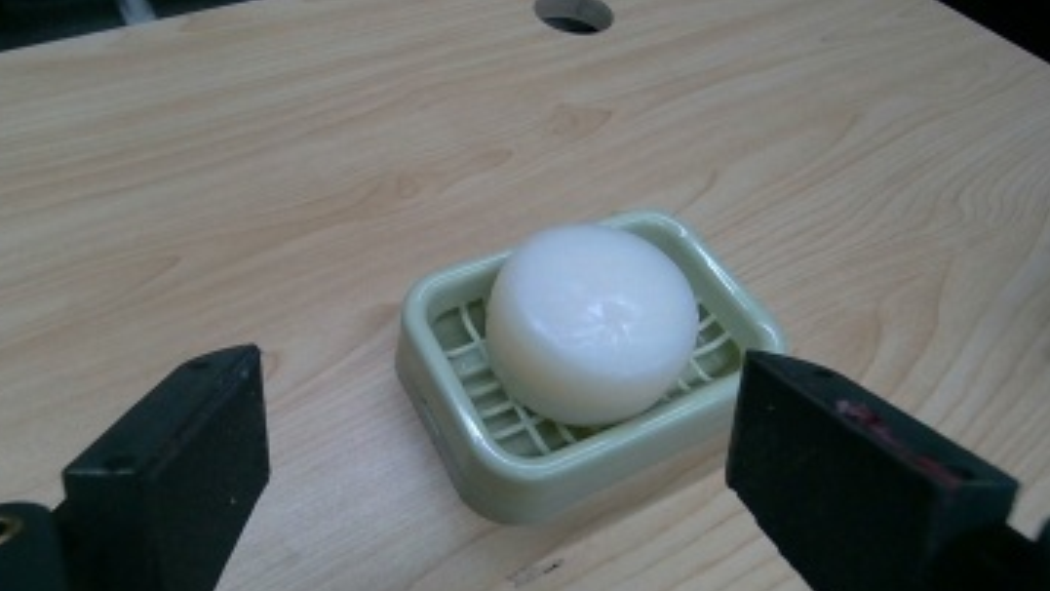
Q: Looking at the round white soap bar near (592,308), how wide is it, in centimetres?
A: 6.6 cm wide.
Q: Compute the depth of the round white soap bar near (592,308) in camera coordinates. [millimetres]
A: 194 mm, roughly.
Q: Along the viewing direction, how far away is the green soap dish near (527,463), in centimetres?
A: Roughly 18.7 cm from the viewpoint.
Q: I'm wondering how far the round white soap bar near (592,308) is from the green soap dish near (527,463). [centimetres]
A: About 5.1 cm, straight-line.
